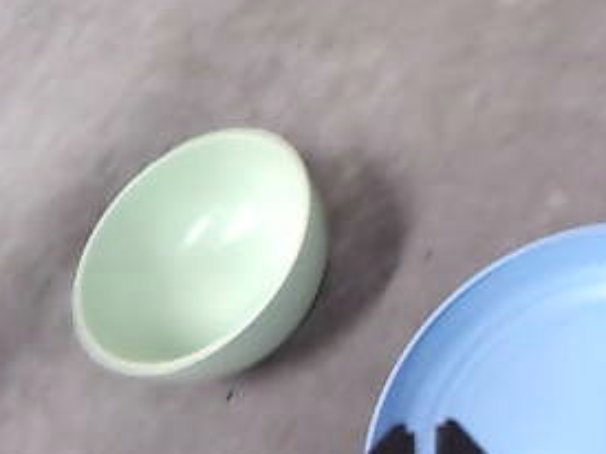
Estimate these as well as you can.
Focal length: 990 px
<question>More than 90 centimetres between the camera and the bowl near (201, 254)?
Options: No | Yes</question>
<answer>No</answer>
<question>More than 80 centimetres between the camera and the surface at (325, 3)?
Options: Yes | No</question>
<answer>No</answer>
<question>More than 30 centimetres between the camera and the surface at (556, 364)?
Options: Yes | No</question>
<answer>Yes</answer>
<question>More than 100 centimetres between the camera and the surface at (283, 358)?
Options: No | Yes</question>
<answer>No</answer>
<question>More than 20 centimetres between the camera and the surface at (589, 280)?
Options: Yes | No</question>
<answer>Yes</answer>
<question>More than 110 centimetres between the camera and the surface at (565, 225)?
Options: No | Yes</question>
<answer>No</answer>
